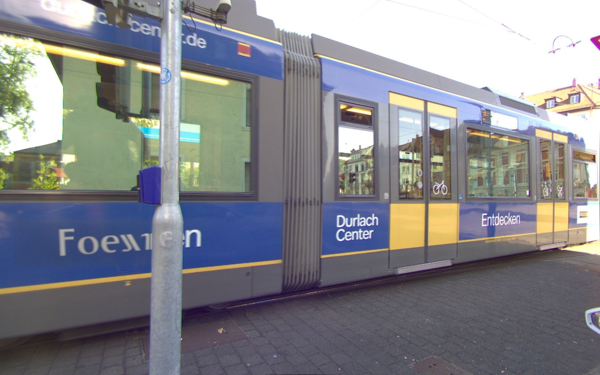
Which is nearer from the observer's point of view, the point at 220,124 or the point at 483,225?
the point at 220,124

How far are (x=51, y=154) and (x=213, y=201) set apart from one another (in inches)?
56.4

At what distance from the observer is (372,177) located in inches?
159

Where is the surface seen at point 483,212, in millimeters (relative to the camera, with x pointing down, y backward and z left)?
(381, -5405, -3193)

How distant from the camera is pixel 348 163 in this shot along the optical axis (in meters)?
3.81

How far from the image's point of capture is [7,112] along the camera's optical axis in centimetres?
264

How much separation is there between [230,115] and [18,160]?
6.04ft

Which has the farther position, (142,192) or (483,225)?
(483,225)

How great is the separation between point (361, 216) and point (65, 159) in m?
3.15

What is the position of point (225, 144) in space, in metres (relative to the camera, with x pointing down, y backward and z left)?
(-0.43, -3.05, 0.76)

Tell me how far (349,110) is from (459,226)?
275 cm

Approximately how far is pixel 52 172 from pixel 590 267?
847 centimetres

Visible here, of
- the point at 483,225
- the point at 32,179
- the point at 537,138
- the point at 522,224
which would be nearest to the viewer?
the point at 32,179

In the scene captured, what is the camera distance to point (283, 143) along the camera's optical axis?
3.48 m

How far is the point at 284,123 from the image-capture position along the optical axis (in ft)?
11.4

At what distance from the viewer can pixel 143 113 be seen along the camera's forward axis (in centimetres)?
173

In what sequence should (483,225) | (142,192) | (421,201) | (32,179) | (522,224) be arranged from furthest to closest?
(522,224) > (483,225) > (421,201) > (32,179) > (142,192)

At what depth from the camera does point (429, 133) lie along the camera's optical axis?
4760mm

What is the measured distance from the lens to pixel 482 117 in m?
5.46

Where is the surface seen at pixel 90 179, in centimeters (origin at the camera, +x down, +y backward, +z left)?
(-8, -261, 180)

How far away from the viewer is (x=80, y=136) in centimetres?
286

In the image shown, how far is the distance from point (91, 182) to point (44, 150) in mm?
663
